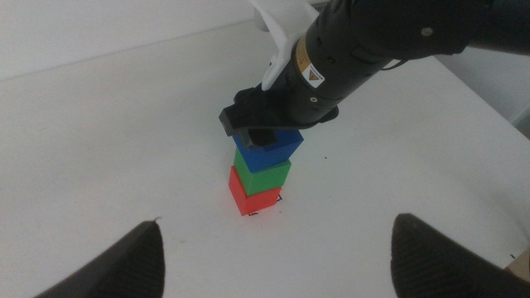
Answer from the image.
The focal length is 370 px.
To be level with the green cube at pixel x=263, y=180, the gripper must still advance 0.288 m.
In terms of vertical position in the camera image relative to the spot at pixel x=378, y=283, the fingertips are further up.
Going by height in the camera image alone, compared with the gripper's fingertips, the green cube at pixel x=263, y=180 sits higher.
